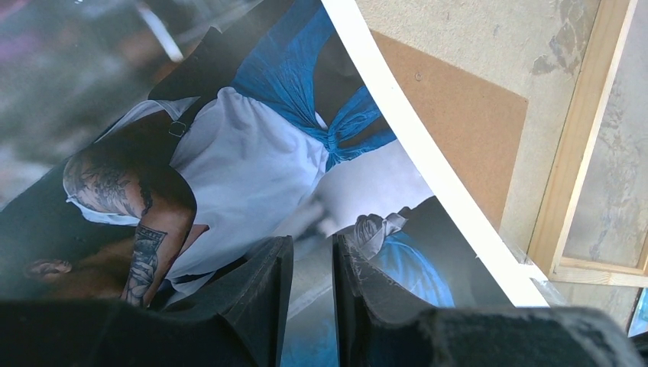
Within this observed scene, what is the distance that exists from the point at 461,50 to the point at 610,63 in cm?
15.9

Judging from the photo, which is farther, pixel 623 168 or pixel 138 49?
pixel 623 168

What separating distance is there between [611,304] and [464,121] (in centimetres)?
41.0

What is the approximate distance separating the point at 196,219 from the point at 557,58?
0.942ft

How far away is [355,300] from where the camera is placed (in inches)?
3.02

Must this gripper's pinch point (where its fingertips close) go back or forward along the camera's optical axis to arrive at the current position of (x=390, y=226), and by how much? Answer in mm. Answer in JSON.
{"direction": "forward", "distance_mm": 30}

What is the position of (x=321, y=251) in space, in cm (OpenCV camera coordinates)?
(-0.4, 3.2, 16.3)

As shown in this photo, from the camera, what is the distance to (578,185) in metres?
0.258

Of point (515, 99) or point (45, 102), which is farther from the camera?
point (515, 99)

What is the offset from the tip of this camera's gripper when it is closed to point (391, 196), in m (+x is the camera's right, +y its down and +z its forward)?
(0.041, -0.020, 0.027)

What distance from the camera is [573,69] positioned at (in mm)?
270

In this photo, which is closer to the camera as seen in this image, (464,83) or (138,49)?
(138,49)

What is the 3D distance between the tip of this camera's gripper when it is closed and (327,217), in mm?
17

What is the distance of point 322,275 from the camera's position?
6.56 inches

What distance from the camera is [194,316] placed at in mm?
62

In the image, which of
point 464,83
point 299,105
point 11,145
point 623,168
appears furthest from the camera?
point 623,168

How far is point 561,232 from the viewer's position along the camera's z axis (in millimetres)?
266

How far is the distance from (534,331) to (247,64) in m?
0.124

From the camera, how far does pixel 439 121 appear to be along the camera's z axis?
0.630 ft

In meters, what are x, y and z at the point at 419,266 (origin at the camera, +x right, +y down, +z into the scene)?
(0.054, 0.047, 0.195)

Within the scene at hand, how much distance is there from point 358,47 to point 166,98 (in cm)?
8.6

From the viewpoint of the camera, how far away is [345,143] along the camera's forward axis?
0.155 metres

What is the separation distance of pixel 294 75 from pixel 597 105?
0.264m

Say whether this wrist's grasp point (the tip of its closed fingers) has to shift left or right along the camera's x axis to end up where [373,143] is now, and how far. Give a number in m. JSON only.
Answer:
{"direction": "right", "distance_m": 0.030}

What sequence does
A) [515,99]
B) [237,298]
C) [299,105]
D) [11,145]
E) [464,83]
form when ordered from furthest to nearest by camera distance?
[515,99] → [464,83] → [299,105] → [11,145] → [237,298]

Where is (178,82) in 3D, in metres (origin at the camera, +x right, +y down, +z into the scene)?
(-0.054, -0.038, 0.118)

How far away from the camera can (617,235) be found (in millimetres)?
392
